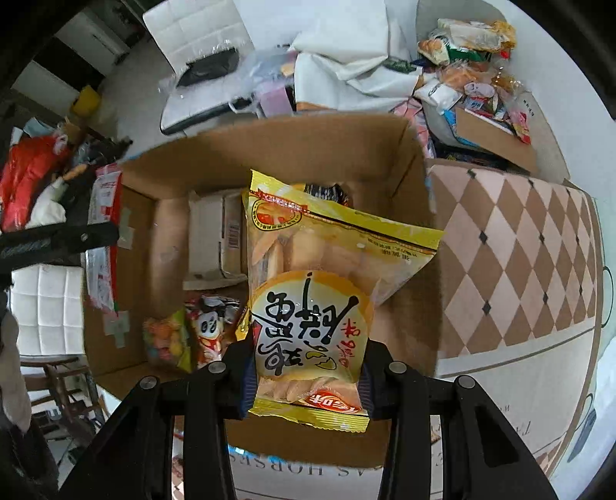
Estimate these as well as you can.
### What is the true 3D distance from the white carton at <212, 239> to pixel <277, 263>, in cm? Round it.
Approx. 17 centimetres

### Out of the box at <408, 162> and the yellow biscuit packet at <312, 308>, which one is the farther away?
The box

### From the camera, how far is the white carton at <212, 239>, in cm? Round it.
Approx. 23 centimetres

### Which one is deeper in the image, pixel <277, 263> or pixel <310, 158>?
Pixel <310, 158>

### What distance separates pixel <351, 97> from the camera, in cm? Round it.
Approx. 59 centimetres

